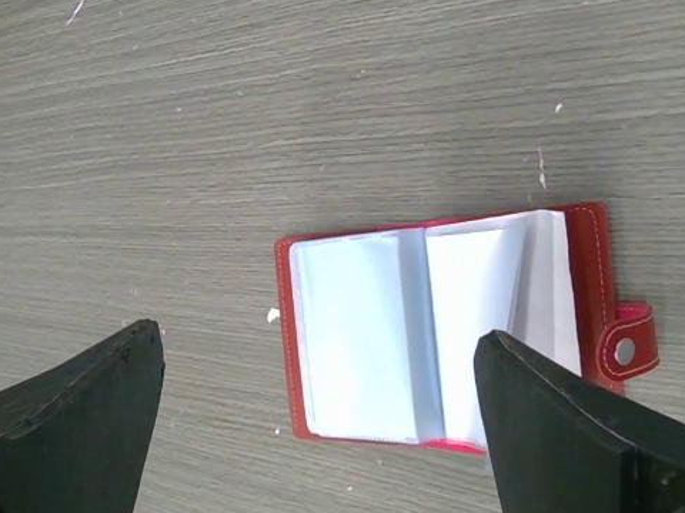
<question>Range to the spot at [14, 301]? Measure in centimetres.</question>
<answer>44.1 cm.</answer>
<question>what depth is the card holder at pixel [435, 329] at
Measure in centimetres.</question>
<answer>27.0 cm.</answer>
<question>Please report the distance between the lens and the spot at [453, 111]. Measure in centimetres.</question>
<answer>27.6 cm.</answer>
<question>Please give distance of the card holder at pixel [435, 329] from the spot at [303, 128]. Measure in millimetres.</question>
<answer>123 mm.</answer>
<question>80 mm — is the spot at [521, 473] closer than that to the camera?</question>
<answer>No.</answer>
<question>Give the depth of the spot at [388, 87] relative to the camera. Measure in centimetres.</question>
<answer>29.1 cm.</answer>
